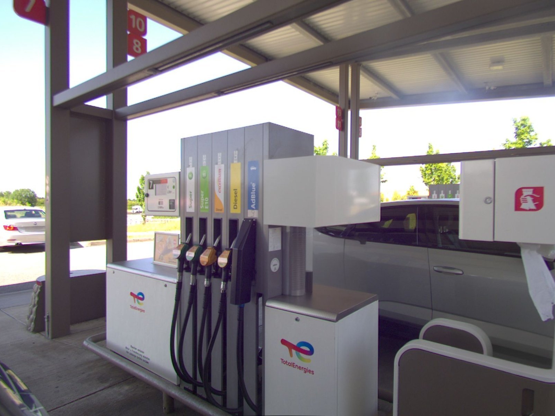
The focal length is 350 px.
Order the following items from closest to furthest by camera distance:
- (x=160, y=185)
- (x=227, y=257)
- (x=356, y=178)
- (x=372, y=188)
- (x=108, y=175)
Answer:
1. (x=372, y=188)
2. (x=356, y=178)
3. (x=160, y=185)
4. (x=108, y=175)
5. (x=227, y=257)

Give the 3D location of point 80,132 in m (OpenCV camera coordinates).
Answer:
(-2.43, -0.91, 4.33)

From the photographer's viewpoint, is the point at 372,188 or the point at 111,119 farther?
the point at 111,119

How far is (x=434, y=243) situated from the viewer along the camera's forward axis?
2.88 meters

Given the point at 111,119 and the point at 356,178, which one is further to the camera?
the point at 111,119

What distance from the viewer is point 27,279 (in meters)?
7.22

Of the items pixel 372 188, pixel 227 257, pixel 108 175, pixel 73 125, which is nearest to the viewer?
pixel 372 188

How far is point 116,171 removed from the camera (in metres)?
4.47

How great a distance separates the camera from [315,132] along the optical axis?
6.88 feet

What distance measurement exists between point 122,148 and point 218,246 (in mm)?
9121

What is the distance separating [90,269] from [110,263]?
1003mm

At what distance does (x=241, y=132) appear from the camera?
2.35 metres

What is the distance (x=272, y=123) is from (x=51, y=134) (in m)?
3.05

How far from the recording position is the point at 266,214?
218 cm

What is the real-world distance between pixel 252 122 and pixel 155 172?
4.08ft

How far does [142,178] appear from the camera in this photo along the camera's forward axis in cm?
292

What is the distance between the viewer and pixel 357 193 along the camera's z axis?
5.89ft

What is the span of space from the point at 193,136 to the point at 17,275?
296 inches

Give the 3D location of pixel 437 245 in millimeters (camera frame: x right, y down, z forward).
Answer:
(1380, 319, 2966)

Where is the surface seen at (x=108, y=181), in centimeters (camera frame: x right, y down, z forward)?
(-220, -34, 453)

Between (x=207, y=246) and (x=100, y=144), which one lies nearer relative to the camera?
(x=100, y=144)

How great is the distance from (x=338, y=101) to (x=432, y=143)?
78.4 ft

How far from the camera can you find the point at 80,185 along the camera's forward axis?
4.33 m
